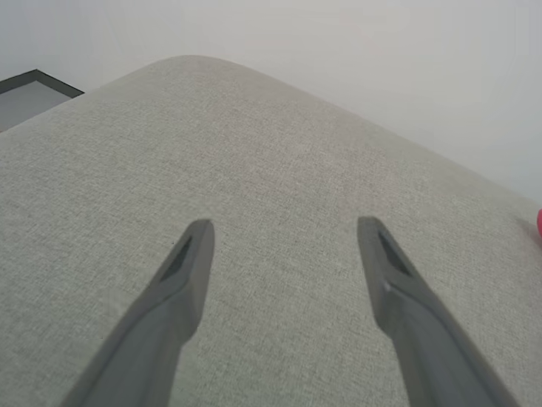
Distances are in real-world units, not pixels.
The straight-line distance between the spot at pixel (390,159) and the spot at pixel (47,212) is 28.1 cm.
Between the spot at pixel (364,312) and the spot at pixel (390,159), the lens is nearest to the spot at pixel (364,312).
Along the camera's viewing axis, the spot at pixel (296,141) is 32.9 cm out.
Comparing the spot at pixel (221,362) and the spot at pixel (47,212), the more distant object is the spot at pixel (47,212).
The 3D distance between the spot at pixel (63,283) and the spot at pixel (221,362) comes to 9.3 cm.
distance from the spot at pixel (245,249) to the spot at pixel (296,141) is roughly 13.5 cm
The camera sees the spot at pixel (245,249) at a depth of 23.1 cm.
